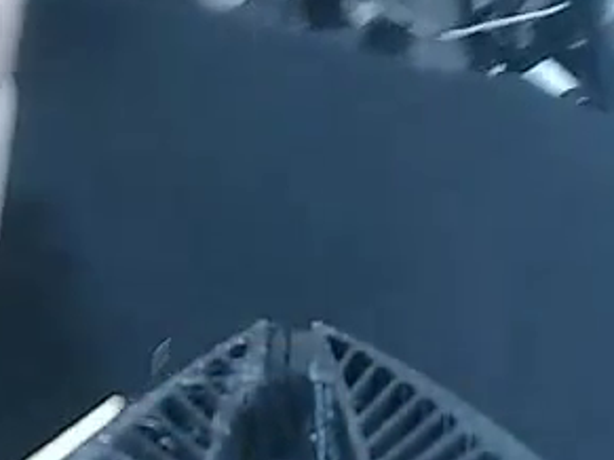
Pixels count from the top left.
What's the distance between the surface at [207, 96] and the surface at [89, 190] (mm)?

61 mm.

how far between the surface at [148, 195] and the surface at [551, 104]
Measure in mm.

173 mm.

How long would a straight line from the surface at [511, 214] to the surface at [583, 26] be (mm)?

1185 mm.

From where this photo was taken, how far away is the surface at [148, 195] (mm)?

323 mm.

